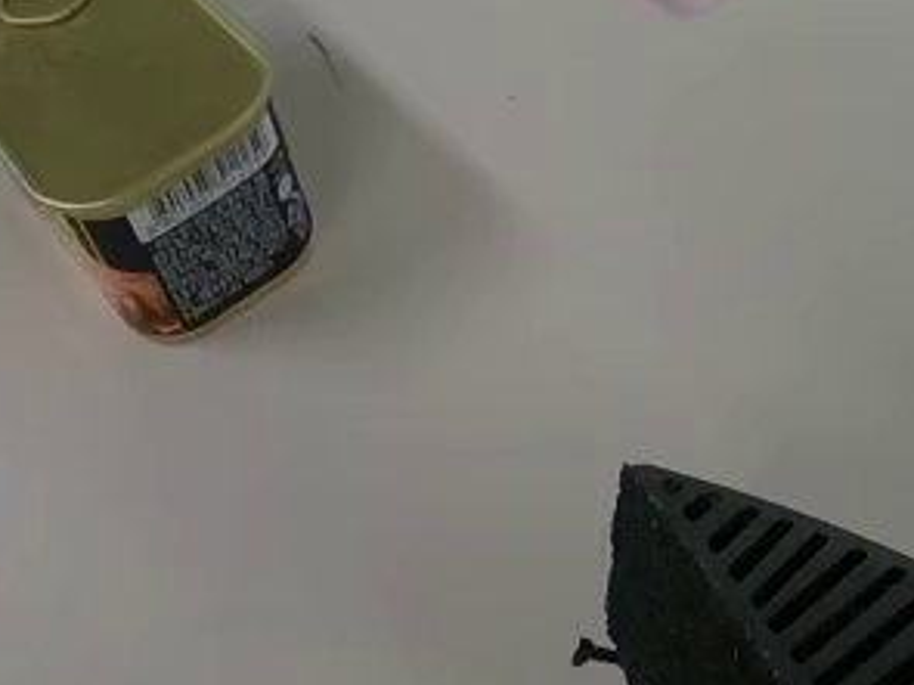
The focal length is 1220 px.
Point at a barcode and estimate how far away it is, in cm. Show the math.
Pixel: (240, 162)
Edge pixels: (138, 232), (273, 134)
Size in the image = √((273 - 138)² + (232 - 134)²) = 167 px
Actual size ≈ 3.5 cm
Distance = focal length · actual size / size in the image = 1220 · 3.5 / 167 = 25.6 cm
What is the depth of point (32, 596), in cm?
25.9
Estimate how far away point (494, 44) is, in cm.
30.5
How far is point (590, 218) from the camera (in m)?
0.272
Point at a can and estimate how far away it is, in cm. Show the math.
Pixel: (106, 75)
Edge pixels: (23, 184), (242, 32)
Size in the image = √((242 - 23)² + (184 - 32)²) = 267 px
Actual size ≈ 5.7 cm
Distance = focal length · actual size / size in the image = 1220 · 5.7 / 267 = 26.0 cm
